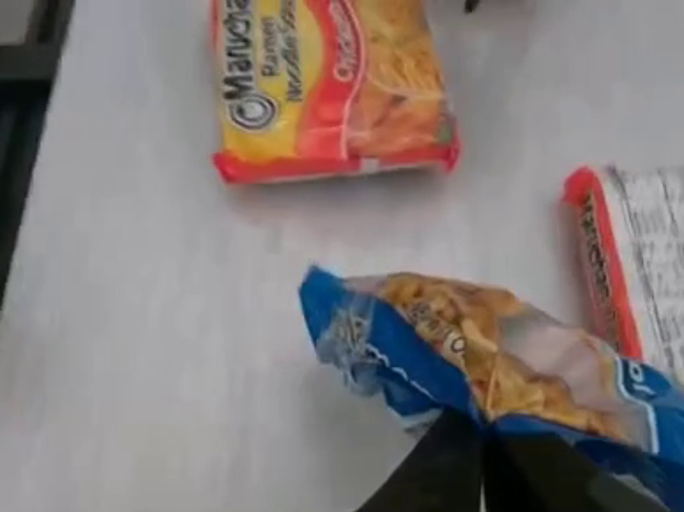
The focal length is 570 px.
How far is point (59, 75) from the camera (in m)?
0.282
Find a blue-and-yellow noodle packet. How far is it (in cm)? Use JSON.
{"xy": [405, 355], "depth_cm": 11.3}
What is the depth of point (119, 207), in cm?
25.6
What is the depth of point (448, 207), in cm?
28.4
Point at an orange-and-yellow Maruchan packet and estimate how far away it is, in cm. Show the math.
Location: (334, 108)
Edge pixels: (220, 91), (443, 87)
Size in the image = sqrt((443 - 220)**2 + (91 - 87)**2) = 223 px
Actual size ~ 10.3 cm
Distance = focal length * actual size / size in the image = 570 * 10.3 / 223 = 26.3 cm
